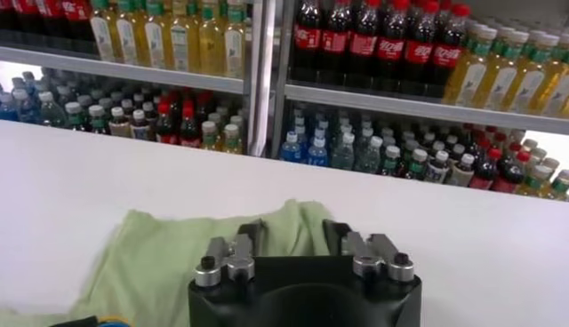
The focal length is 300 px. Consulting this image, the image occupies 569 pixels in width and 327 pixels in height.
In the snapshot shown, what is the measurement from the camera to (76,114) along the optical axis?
73.3 centimetres

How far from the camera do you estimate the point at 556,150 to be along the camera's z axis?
2.790ft

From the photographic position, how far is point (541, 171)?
64.3cm

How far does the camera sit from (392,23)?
0.570m
